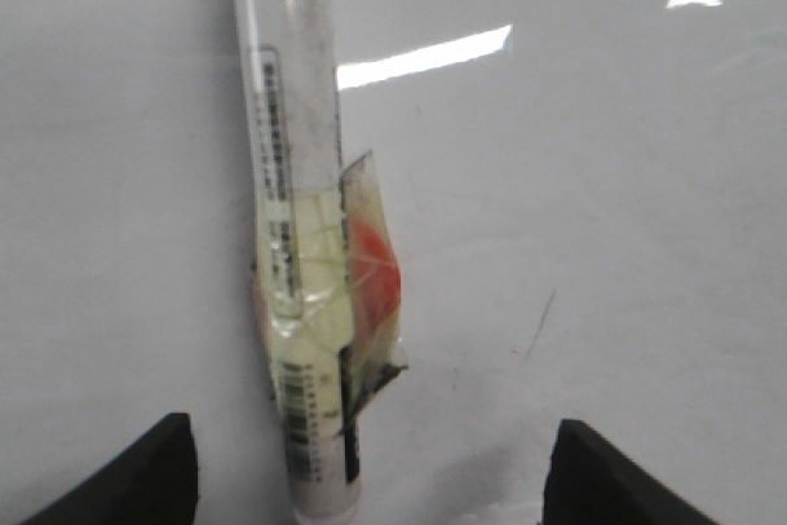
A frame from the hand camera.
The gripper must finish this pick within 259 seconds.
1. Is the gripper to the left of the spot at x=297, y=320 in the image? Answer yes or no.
No
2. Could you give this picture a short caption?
Slim object on a glossy pale surface
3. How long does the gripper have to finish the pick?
It has 259 seconds to finish the pick.
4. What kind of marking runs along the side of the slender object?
Black barcode-like stripes
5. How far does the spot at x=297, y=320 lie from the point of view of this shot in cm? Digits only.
11
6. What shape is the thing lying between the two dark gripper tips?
Long and narrow, like a tube
